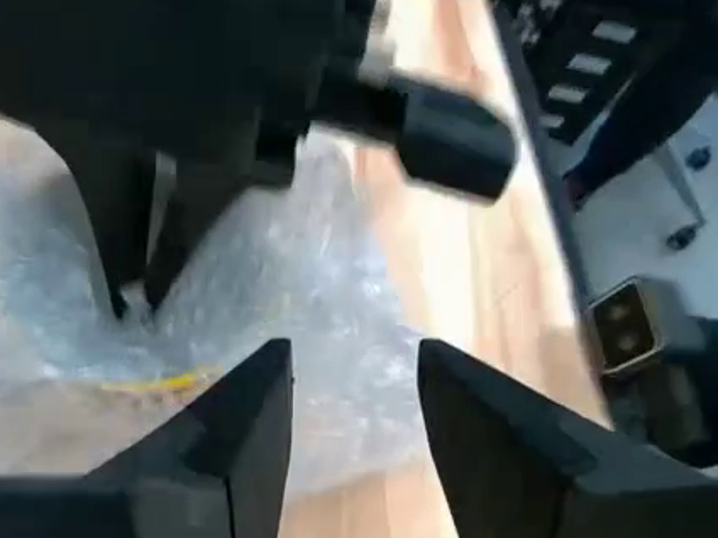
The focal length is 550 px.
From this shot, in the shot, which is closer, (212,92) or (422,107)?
(212,92)

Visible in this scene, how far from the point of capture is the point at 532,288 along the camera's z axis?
1.176 ft

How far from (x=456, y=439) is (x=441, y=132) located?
8.6 cm

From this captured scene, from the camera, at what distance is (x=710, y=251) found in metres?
1.601

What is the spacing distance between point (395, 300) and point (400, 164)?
0.558 feet

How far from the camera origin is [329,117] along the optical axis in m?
0.144

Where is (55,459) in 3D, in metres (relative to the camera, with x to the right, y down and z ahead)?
(-0.130, 0.082, 0.223)

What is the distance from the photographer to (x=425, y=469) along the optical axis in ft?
0.881

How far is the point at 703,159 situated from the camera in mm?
1857

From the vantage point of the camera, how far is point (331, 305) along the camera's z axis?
11.64 inches

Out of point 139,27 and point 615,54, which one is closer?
point 139,27

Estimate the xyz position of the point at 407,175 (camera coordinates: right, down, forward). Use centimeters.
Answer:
(1.3, -2.6, 15.2)

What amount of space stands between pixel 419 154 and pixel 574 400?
230 mm

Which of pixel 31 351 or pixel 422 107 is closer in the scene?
pixel 422 107

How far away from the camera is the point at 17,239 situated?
0.876 feet

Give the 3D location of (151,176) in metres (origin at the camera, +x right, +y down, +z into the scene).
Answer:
(-0.064, -0.028, 0.164)

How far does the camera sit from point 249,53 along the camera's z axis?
8.8 centimetres

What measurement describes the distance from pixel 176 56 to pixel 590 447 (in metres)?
0.082

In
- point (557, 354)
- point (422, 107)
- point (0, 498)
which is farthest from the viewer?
point (557, 354)

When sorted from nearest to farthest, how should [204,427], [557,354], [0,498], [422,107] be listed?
1. [0,498]
2. [204,427]
3. [422,107]
4. [557,354]

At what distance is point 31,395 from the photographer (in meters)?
0.225

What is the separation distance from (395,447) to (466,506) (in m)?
0.191

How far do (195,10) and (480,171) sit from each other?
92 millimetres
